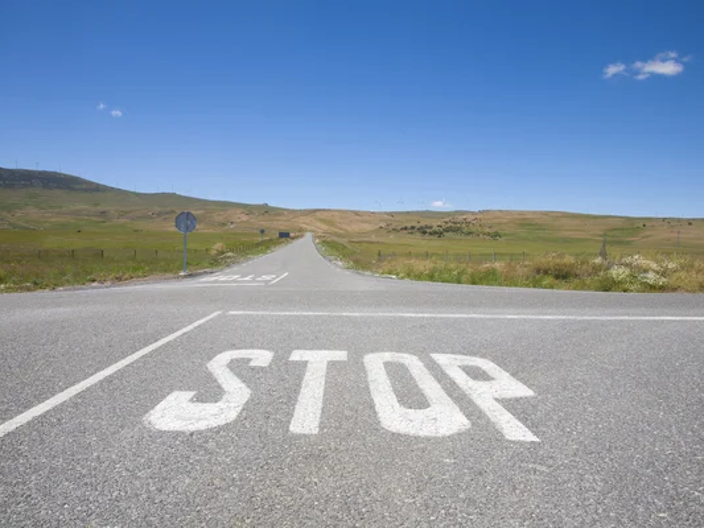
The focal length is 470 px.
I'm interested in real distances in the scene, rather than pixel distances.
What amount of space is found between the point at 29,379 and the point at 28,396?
2.03 ft

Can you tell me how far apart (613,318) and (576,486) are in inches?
282

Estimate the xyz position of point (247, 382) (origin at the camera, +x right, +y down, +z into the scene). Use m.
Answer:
(-1.04, 1.18, 4.67)

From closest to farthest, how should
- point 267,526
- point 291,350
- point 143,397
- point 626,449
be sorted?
point 267,526
point 626,449
point 143,397
point 291,350

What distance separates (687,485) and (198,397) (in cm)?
360

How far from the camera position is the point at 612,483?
9.13 feet

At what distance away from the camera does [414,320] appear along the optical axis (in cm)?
877

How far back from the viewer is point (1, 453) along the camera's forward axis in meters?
3.03

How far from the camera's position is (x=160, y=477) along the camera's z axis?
2.77m

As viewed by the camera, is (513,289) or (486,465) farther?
(513,289)

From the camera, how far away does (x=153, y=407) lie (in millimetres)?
3920

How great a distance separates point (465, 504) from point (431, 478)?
0.30 m

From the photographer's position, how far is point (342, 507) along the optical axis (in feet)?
8.25

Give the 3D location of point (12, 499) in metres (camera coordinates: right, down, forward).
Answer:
(-1.83, 1.27, 2.50)

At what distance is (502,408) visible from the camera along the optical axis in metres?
4.04

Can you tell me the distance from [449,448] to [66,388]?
3.57 m

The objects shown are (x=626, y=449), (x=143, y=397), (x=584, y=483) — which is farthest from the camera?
(x=143, y=397)

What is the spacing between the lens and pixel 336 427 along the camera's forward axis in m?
3.60

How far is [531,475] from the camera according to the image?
287 cm

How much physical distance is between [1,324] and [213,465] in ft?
22.9

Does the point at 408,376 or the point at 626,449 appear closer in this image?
the point at 626,449

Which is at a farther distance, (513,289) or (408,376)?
(513,289)

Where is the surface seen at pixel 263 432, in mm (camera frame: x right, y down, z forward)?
(-653, 1242, 3457)
